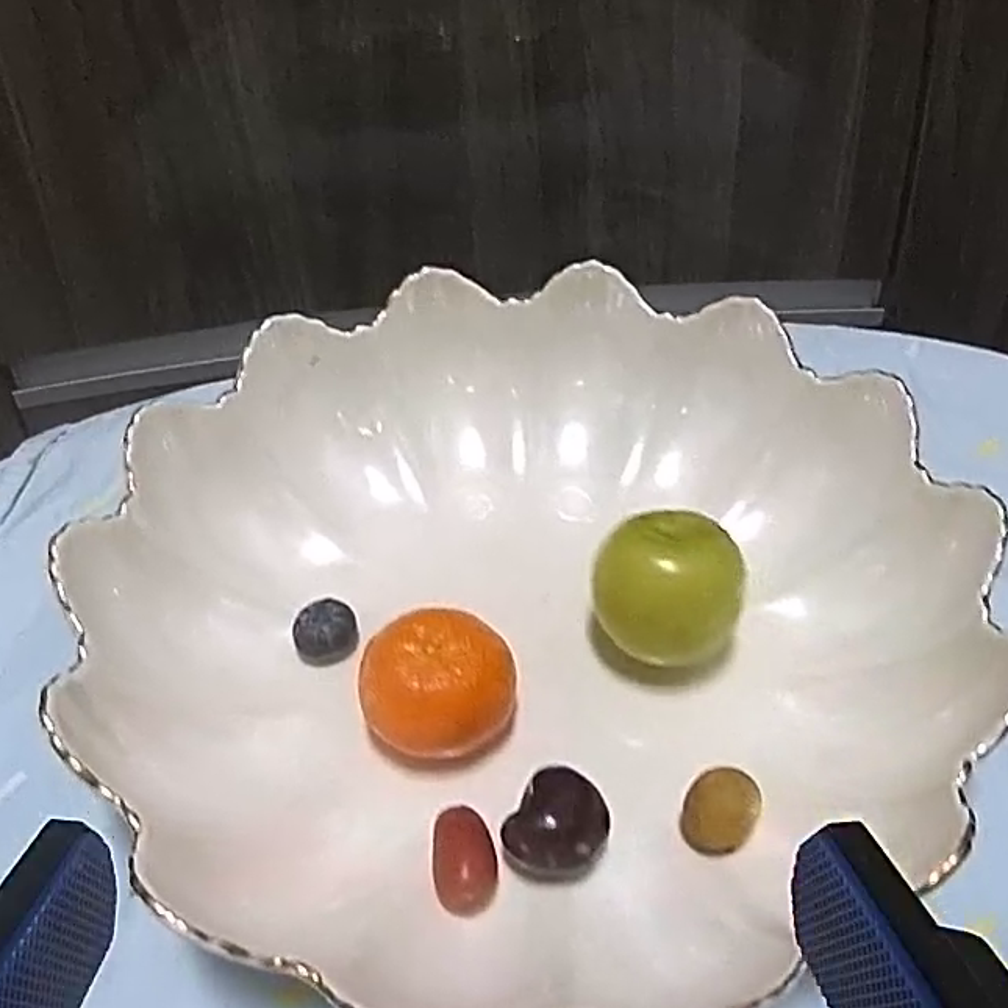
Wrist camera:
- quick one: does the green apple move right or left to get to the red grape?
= left
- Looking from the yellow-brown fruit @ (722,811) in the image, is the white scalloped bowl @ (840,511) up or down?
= up
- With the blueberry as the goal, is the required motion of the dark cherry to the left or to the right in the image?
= left
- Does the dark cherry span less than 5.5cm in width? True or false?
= True
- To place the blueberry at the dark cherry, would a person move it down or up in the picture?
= down
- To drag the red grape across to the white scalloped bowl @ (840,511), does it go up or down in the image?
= up
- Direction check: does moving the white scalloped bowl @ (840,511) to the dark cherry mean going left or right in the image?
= left
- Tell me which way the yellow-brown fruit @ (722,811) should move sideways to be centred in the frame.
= left
